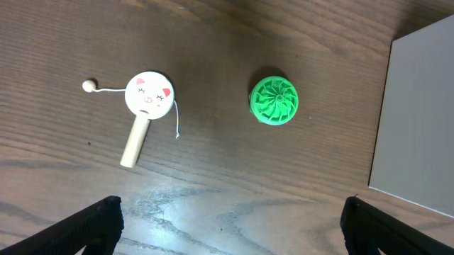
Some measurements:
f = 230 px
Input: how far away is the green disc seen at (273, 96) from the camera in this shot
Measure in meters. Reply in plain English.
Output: The distance from the camera to the green disc seen at (273, 96) is 0.239 m.
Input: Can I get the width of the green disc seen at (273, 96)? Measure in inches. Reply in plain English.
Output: For the green disc seen at (273, 96), the width is 2.0 in.
